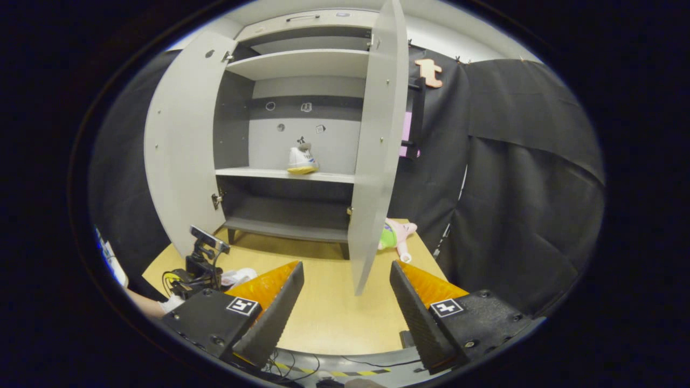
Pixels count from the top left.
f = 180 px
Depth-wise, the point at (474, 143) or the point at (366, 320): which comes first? the point at (366, 320)
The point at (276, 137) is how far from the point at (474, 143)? 108.9 cm
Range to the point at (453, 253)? 104.1 cm
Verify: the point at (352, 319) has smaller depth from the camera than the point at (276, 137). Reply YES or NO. YES
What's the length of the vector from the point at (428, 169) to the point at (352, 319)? 96.9 cm
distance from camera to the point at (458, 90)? 72.8 cm
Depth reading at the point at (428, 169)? 96.7 cm
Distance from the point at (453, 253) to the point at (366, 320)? 101.3 cm
